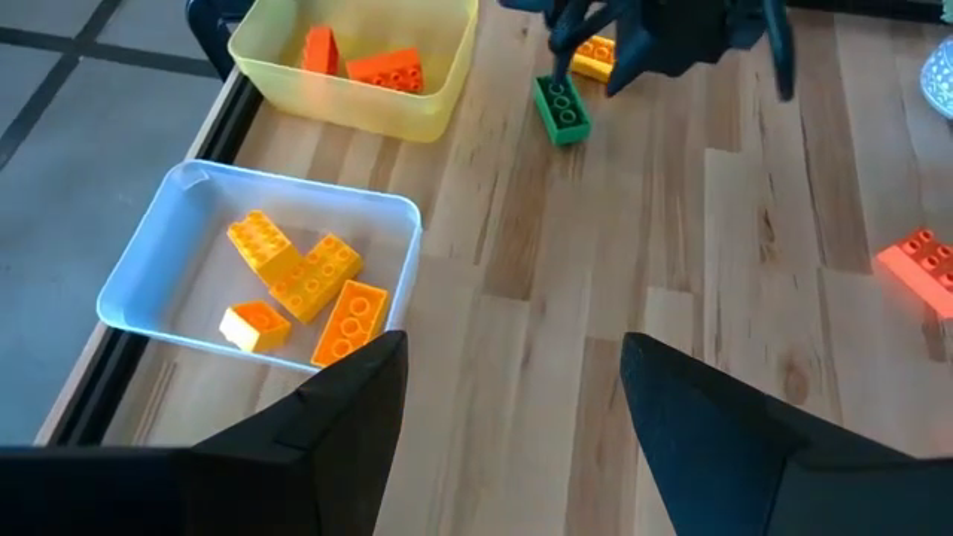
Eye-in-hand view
Is the yellow studded plastic brick near [306, 289] found on the right side of the jaws from the camera's view? True or false?
false
The green block near [557, 99]: how do the jaws need to move on all three axes to get there? In millimetres, please.
right 58 mm, up 54 mm, forward 358 mm
Does the orange-red studded block near [918, 259] lie on the left-hand or right-hand side of the gripper?
right
